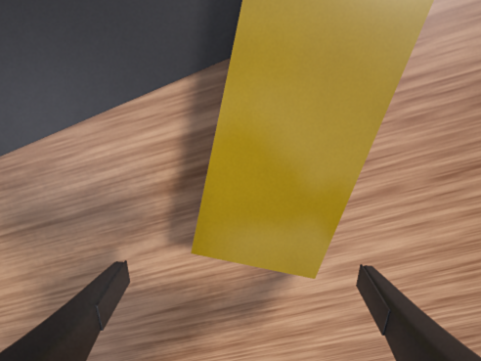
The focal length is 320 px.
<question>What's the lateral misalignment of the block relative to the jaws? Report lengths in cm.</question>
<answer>1.8 cm right</answer>
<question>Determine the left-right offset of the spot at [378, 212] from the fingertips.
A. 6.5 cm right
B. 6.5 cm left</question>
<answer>A</answer>
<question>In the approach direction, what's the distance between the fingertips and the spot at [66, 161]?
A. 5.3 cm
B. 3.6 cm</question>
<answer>B</answer>
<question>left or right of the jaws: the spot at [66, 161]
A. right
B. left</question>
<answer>B</answer>
